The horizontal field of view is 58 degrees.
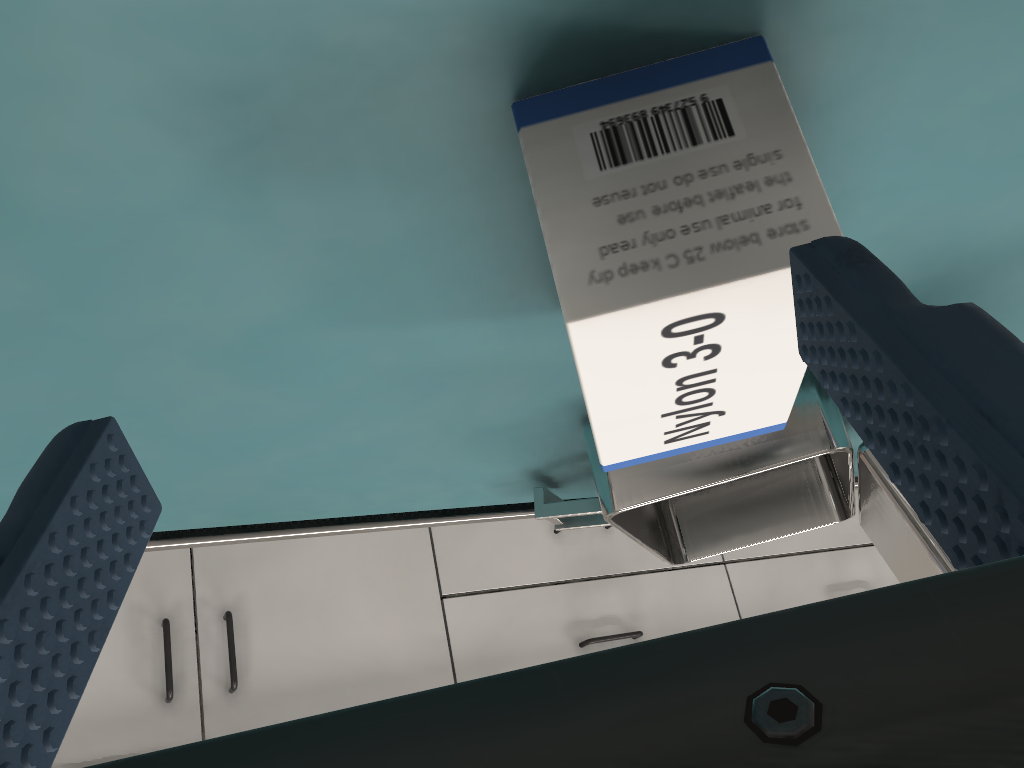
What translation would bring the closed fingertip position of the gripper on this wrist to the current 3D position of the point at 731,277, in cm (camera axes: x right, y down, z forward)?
(5.4, -2.2, 3.8)

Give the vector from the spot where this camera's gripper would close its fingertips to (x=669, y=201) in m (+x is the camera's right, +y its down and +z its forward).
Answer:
(0.043, -0.039, 0.047)

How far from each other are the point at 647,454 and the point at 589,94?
0.12m

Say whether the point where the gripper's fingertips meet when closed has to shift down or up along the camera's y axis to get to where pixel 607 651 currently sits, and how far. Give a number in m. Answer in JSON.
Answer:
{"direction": "down", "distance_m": 0.019}

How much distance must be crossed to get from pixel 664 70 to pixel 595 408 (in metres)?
0.09

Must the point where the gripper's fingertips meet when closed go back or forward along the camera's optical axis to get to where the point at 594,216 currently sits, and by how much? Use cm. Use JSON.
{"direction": "forward", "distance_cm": 4.8}

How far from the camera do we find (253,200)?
23.1cm

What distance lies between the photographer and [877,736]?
0.06 meters

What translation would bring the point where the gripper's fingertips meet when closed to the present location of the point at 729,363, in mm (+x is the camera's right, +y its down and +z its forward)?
(63, -5, 79)

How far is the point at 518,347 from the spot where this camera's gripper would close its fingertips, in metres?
0.19

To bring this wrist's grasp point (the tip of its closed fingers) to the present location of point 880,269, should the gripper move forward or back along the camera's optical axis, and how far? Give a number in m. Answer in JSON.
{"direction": "back", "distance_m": 0.022}

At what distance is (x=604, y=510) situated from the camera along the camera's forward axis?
0.41 m

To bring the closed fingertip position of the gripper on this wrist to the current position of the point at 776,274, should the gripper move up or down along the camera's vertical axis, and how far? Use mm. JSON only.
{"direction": "up", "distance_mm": 22}

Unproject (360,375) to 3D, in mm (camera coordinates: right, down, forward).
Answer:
(-55, -3, 336)

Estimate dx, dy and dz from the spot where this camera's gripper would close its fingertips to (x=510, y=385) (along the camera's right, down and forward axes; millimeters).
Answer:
(8, 1, 220)

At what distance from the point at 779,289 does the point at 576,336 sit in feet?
0.15

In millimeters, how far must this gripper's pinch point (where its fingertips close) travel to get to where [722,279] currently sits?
68

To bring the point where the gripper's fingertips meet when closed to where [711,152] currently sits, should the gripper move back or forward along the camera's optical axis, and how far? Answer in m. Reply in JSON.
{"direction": "forward", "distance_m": 0.049}

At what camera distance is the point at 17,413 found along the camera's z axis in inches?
12.21

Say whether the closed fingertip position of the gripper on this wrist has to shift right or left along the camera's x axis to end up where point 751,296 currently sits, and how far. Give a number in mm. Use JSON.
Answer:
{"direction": "right", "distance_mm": 60}
